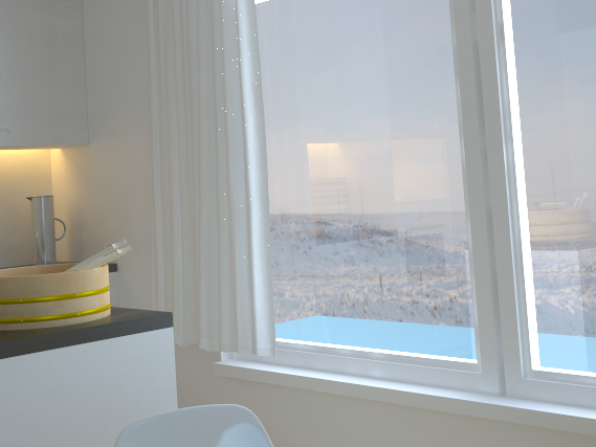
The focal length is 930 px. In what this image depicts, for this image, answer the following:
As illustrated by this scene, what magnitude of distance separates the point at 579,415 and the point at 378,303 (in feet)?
2.98

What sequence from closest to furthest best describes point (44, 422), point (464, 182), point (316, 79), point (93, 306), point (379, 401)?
point (44, 422), point (93, 306), point (464, 182), point (379, 401), point (316, 79)

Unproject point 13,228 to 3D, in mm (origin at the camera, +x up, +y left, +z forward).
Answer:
(-27, 1488, 4838)

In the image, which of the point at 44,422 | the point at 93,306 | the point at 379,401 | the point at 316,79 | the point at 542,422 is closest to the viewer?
the point at 44,422

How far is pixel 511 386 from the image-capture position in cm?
312

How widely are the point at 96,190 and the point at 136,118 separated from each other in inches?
19.6

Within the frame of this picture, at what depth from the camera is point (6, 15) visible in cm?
438

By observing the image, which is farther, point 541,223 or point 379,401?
point 379,401

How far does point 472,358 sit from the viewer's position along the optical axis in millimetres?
3262

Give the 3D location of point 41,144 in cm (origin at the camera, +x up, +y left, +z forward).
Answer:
(38, 126, 452)

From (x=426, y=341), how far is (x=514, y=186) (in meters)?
0.68

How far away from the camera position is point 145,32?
4.31 m

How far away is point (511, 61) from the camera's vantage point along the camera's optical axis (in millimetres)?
3047

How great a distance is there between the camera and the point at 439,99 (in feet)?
10.7

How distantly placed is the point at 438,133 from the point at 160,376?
4.40 feet

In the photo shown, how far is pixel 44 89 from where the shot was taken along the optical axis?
453cm

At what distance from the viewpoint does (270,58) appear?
152 inches

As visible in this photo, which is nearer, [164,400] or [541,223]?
[164,400]

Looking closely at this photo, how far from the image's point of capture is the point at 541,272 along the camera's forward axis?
3045mm

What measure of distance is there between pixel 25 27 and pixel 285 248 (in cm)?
177

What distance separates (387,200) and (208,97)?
0.93m

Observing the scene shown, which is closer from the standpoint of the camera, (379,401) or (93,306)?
(93,306)

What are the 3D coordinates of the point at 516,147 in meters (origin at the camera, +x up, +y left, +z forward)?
(0.25, -0.72, 3.06)
